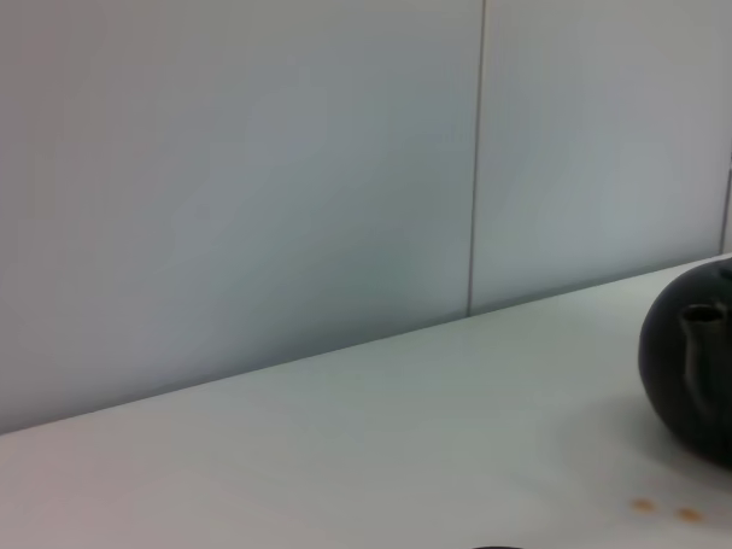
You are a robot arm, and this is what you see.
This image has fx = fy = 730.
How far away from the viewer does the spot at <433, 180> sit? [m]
0.543 meters.

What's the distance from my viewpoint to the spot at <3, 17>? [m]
0.353 meters.

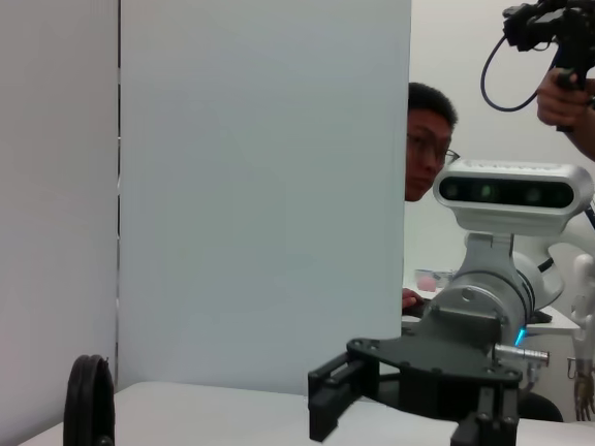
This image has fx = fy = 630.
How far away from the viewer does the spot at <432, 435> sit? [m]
0.689 meters.

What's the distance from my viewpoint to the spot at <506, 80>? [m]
2.365 meters.

